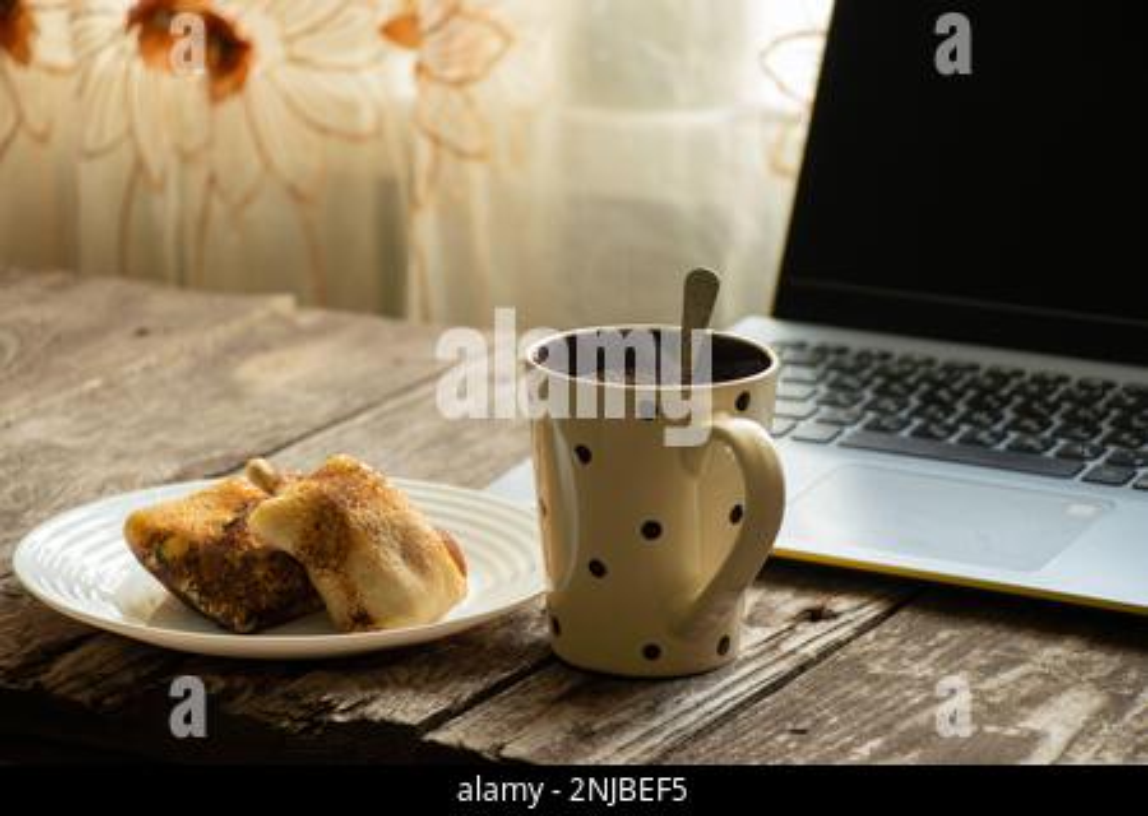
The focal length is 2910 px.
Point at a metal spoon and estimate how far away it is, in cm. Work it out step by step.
Position in the image: (695, 314)
Edges: (682, 381), (705, 271)
Size in pixels = sqrt((705 - 682)^2 + (381 - 271)^2) = 112 px
Physical size ≈ 3.8 cm
Depth = focal length * physical size / size in pixels = 2910 * 3.8 / 112 = 98.7 cm
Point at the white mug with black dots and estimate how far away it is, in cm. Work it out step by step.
Position in the image: (651, 493)
Edges: (651, 327), (651, 674)
Size in pixels = 674 - 327 = 347 px
Physical size ≈ 11.7 cm
Depth = focal length * physical size / size in pixels = 2910 * 11.7 / 347 = 98.1 cm
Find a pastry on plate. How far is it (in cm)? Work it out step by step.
Position in the image: (363, 546)
Edges: (279, 490), (452, 605)
Size in pixels = sqrt((452 - 279)^2 + (605 - 490)^2) = 208 px
Physical size ≈ 7.2 cm
Depth = focal length * physical size / size in pixels = 2910 * 7.2 / 208 = 100.7 cm
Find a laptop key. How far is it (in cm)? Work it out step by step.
Position in the image: (963, 455)
Edges: (843, 439), (1080, 470)
Size in pixels = sqrt((1080 - 843)^2 + (470 - 439)^2) = 239 px
Physical size ≈ 9.7 cm
Depth = focal length * physical size / size in pixels = 2910 * 9.7 / 239 = 118.1 cm
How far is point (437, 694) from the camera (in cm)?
97.5
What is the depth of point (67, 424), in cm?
128.1
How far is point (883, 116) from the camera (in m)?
1.35
